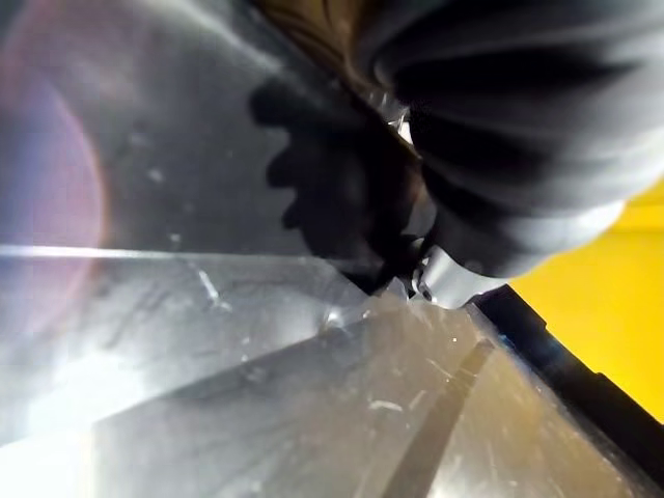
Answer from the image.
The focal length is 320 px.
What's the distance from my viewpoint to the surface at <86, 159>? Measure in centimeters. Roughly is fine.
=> 7 cm from the camera.
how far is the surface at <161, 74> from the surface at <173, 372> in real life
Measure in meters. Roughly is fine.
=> ~0.07 m
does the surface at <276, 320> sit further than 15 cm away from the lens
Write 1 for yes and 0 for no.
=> 0
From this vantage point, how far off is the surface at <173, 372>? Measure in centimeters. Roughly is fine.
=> Somewhere near 8 cm.
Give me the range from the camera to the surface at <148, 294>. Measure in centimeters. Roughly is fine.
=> 8 cm or so.
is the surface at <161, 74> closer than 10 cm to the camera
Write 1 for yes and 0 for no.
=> 1
